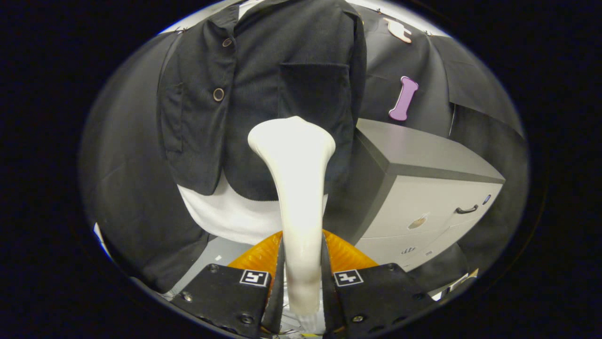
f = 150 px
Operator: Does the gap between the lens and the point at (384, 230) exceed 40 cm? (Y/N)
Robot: N
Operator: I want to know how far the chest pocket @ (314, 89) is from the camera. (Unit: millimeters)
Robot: About 183 mm from the camera.
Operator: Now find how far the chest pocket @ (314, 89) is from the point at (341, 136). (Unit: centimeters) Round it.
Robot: 9 cm
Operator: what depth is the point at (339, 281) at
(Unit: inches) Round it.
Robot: That's 2 in.
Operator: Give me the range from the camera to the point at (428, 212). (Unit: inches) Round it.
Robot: About 7 in.
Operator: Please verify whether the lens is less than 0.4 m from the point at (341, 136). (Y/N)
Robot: Y
